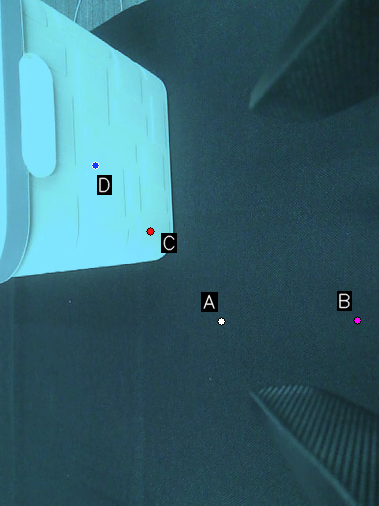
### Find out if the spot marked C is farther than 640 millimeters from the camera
nope

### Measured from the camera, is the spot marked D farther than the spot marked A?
nope

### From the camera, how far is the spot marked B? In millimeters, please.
329 millimeters

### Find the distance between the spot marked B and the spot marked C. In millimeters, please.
210 millimeters

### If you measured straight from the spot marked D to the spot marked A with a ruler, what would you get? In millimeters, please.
200 millimeters

